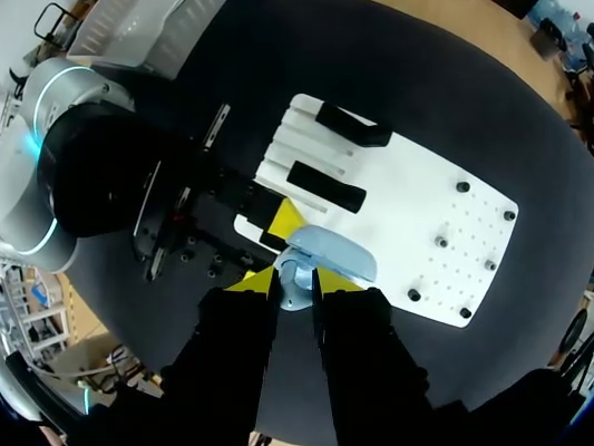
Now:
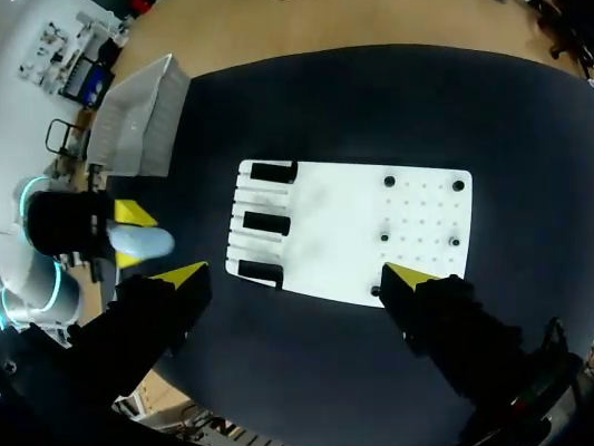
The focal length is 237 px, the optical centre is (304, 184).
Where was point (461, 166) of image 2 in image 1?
[514, 198]
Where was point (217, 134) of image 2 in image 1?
[267, 50]
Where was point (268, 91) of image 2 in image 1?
[351, 29]
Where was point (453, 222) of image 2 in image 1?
[493, 246]
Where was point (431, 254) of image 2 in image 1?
[469, 271]
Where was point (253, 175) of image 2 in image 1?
[319, 118]
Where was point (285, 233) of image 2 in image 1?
[356, 207]
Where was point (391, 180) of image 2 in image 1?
[466, 186]
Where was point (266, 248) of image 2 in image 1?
[307, 213]
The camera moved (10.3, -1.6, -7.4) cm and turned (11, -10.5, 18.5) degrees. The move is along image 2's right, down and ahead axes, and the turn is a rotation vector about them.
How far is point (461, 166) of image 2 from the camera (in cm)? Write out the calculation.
Same point in image 1: (514, 198)
Lens distortion: too large to triangulate
Depth by eye ≈ 23.0 cm
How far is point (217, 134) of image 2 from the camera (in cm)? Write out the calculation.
Same point in image 1: (267, 50)
Lens distortion: too large to triangulate
Depth by eye ≈ 35.9 cm
